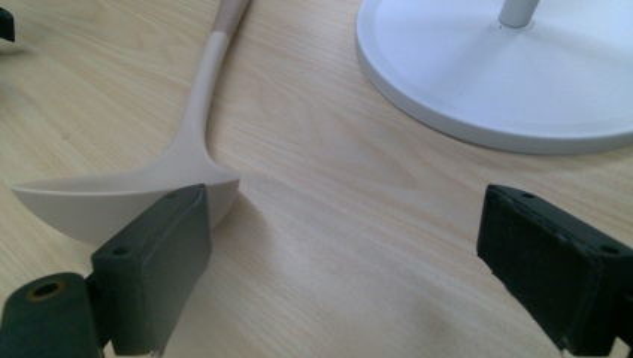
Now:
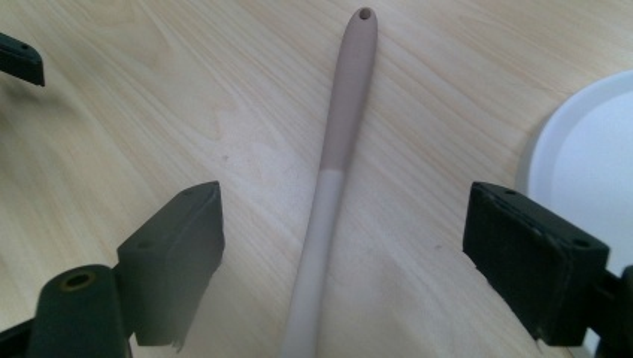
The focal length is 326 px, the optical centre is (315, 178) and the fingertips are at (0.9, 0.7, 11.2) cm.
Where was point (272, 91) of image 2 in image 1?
[182, 18]
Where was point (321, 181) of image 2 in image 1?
[211, 39]
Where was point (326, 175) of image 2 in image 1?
[215, 35]
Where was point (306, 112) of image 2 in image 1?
[206, 23]
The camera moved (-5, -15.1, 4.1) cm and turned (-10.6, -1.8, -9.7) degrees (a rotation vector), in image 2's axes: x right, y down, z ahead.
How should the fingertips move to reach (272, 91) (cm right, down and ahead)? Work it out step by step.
In image 1: (182, 18)
Lens distortion: small
Without the rotation = (182, 18) rotated by (10.6, 1.8, 9.7) degrees = (215, -85)
Shift in y = -85 - 91 = -176 px
Pixels from centre = -85 - 178 = -263 px
Depth = (focal length * move down - pixels from centre * move ahead) / shift = (326 * (-15.1) - (-263) * 4.1) / (-176) = (-4922.6 - (-1078.3)) / (-176) = -3844.3 / (-176) = 21.8 cm
Right of the camera = (x - centre x) * depth / focal length = (272 - 315) * 21.8 / 326 = -2.9 cm
Down from the camera = (y - centre y) * depth / focal length = (91 - 178) * 21.8 / 326 = -5.8 cm
From the fingertips = (right, down, depth) - fingertips = (-2.9, -5.8, 21.8) - (0.9, 0.7, 11.2) = (-3.8, -6.5, 10.6) cm
Would the fingertips close on that exact spot? no
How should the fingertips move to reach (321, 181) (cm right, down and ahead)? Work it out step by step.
In image 1: (211, 39)
Lens distortion: small
Without the rotation = (211, 39) rotated by (10.6, 1.8, 9.7) degrees = (244, -55)
Shift in y = -55 - 181 = -236 px
Pixels from centre = -55 - 178 = -233 px
Depth = (focal length * move down - pixels from centre * move ahead) / shift = (326 * (-15.1) - (-233) * 4.1) / (-236) = (-4922.6 - (-955.3)) / (-236) = -3967.3 / (-236) = 16.8 cm
Right of the camera = (x - centre x) * depth / focal length = (321 - 315) * 16.8 / 326 = 0.3 cm
Down from the camera = (y - centre y) * depth / focal length = (181 - 178) * 16.8 / 326 = 0.2 cm
From the fingertips = (right, down, depth) - fingertips = (0.3, 0.2, 16.8) - (0.9, 0.7, 11.2) = (-0.6, -0.5, 5.6) cm
Would the fingertips close on that exact spot? no
